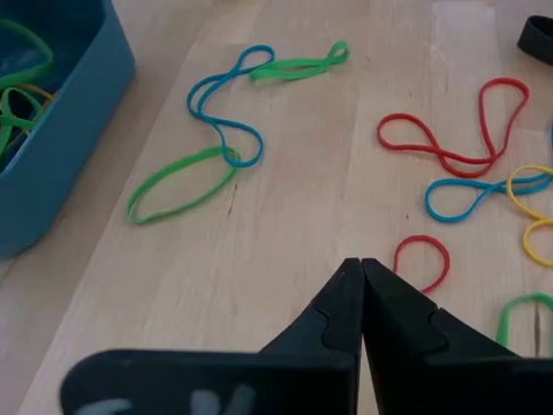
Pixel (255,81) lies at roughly 283 mm from the camera.
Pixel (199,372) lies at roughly 36 mm from the camera.
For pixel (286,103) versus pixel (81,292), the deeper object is pixel (286,103).
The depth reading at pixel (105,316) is 206 mm.
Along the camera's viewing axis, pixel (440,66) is 259 mm out.
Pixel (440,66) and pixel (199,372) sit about 282 mm from each other.
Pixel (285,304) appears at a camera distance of 190 mm.
